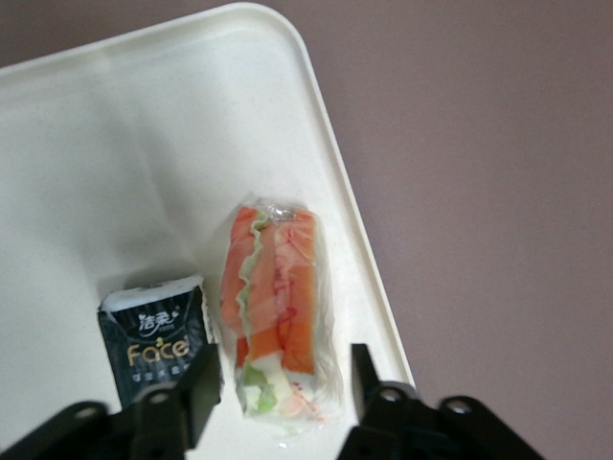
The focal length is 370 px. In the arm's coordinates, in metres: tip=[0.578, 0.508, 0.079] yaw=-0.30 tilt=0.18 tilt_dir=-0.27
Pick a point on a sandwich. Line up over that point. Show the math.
Sandwich: pixel (273, 308)
Going straight down, the gripper lands at: (282, 337)
Error right in the image ≈ -0.004 m
Error up in the image ≈ 0.013 m
Image right, in the arm's axes = (cos(yaw), sin(yaw)) = (cos(-0.30), sin(-0.30)) = (0.955, -0.296)
Image up, in the arm's axes = (-sin(yaw), cos(yaw)) = (0.296, 0.955)
Move = error right * image right + error up * image up = -0.004 * (0.955, -0.296) + 0.013 * (0.296, 0.955) = (0.000, 0.014) m
New position = tip + move = (0.578, 0.508) + (0.000, 0.014) = (0.578, 0.522) m
Distance to move = sqrt(0.000^2 + 0.014^2) = 0.014 m
Lined up already (within 0.02 m)? 0.014 < 0.02, so yes
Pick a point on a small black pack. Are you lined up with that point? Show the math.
Small black pack: pixel (158, 335)
Going straight down, the gripper lands at: (282, 337)
Error right in the image ≈ -0.066 m
Error up in the image ≈ -0.008 m
Image right, in the arm's axes = (cos(yaw), sin(yaw)) = (cos(-0.30), sin(-0.30)) = (0.955, -0.296)
Image up, in the arm's axes = (-sin(yaw), cos(yaw)) = (0.296, 0.955)
Move = error right * image right + error up * image up = -0.066 * (0.955, -0.296) + (-0.008) * (0.296, 0.955) = (-0.065, 0.012) m
New position = tip + move = (0.578, 0.508) + (-0.065, 0.012) = (0.513, 0.520) m
Distance to move = sqrt((-0.065)^2 + 0.012^2) = 0.066 m
Lined up (within 0.02 m)? 0.066 >= 0.02, so no
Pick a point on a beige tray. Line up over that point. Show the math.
Beige tray: pixel (144, 144)
Going straight down, the gripper lands at: (282, 337)
Error right in the image ≈ -0.072 m
Error up in the image ≈ 0.098 m
Image right, in the arm's axes = (cos(yaw), sin(yaw)) = (cos(-0.30), sin(-0.30)) = (0.955, -0.296)
Image up, in the arm's axes = (-sin(yaw), cos(yaw)) = (0.296, 0.955)
Move = error right * image right + error up * image up = -0.072 * (0.955, -0.296) + 0.098 * (0.296, 0.955) = (-0.040, 0.115) m
New position = tip + move = (0.578, 0.508) + (-0.040, 0.115) = (0.538, 0.623) m
Distance to move = sqrt((-0.040)^2 + 0.115^2) = 0.122 m
Lined up already (within 0.02 m)? 0.122 >= 0.02, so no
